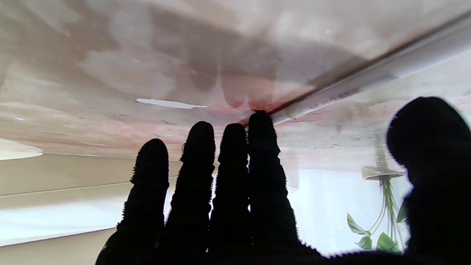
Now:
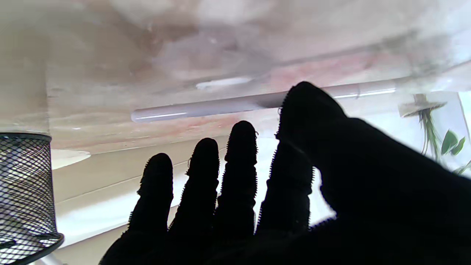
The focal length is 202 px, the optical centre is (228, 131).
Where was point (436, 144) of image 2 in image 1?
[392, 210]
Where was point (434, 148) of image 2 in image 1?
[391, 214]
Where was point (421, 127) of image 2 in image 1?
[380, 192]
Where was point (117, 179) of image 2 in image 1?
[65, 184]
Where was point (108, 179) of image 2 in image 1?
[55, 182]
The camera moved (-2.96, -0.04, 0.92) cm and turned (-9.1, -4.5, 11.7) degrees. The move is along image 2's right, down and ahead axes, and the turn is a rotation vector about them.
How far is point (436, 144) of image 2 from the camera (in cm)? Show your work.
Match in image 1: (392, 210)
Lens distortion: small
Corrected for the turn = (392, 210) rotated by (9.1, 4.5, -11.7) degrees = (423, 142)
Disparity in x = 423 - 436 = -13 px
Pixels from centre = 423 - 228 = 195 px
Depth = (focal length * move right - pixels from centre * move ahead) / disparity = (202 * (-2.96) - 195 * 0.92) / (-13) = (-597.92 - 179.4) / (-13) = -777.32 / (-13) = 59.8 cm
